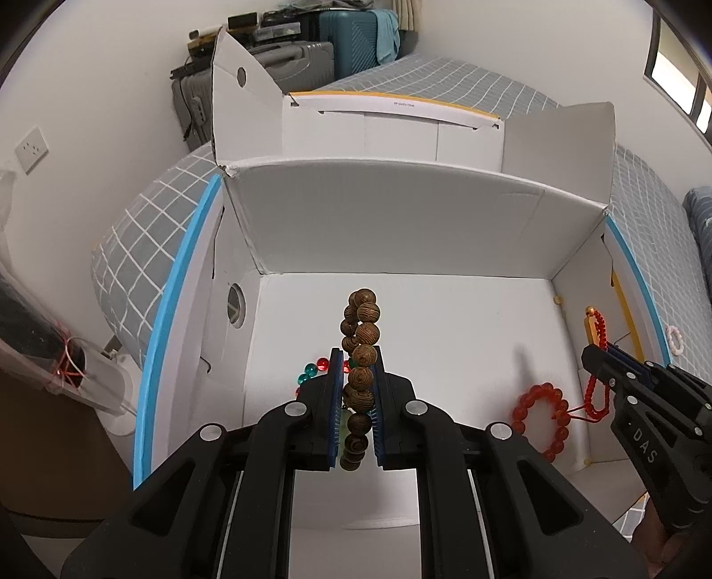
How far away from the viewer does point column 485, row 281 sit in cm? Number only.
26.0
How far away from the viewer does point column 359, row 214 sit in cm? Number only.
19.6
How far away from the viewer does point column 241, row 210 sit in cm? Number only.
18.3
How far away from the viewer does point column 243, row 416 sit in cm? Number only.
18.7
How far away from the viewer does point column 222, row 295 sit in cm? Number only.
16.9
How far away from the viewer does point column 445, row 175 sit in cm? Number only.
16.5
